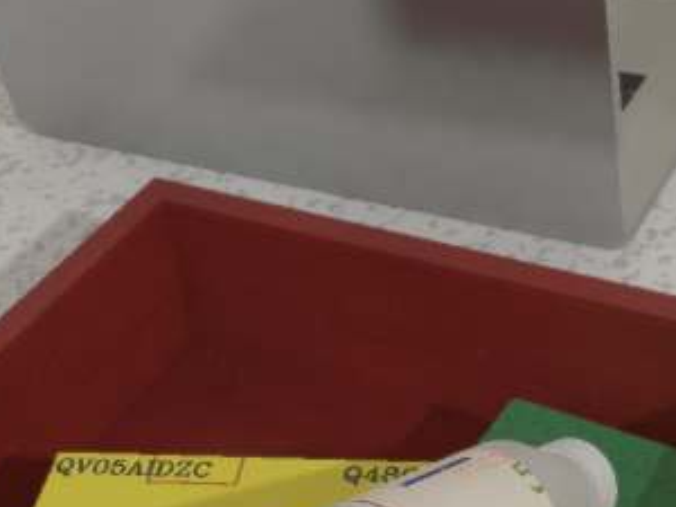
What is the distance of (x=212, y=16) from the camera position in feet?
2.44

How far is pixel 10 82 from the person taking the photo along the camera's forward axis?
846 mm

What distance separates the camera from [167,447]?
2.137 ft

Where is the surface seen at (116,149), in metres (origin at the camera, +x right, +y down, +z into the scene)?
(-0.114, -0.053, 0.843)

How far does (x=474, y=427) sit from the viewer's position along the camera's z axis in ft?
2.10

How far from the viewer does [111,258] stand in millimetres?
642

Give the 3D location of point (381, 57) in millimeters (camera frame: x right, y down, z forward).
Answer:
(19, -85, 712)

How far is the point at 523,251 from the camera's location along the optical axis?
0.74 m

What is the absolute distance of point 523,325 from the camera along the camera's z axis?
604mm

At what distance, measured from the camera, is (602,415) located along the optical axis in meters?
0.61

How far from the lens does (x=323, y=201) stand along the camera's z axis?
78.7 centimetres
